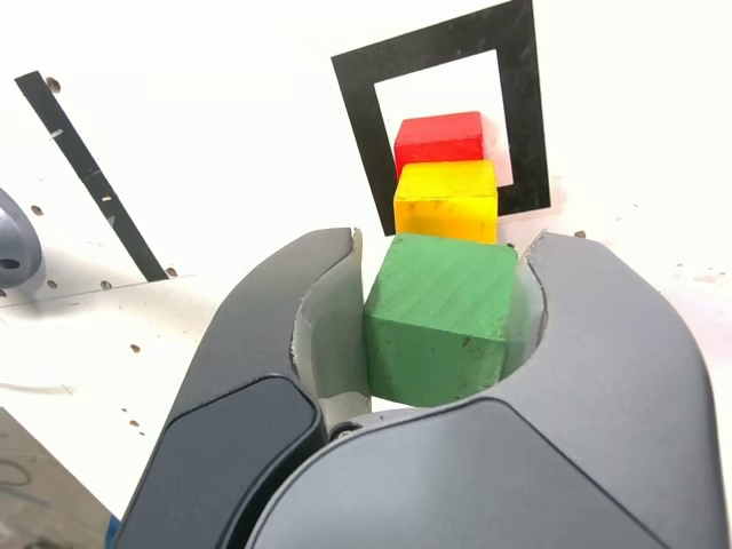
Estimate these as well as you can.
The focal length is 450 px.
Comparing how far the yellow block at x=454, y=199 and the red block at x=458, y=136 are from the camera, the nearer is the yellow block.
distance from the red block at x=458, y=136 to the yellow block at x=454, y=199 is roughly 1.8 inches
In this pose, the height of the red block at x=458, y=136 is 1.7 inches.
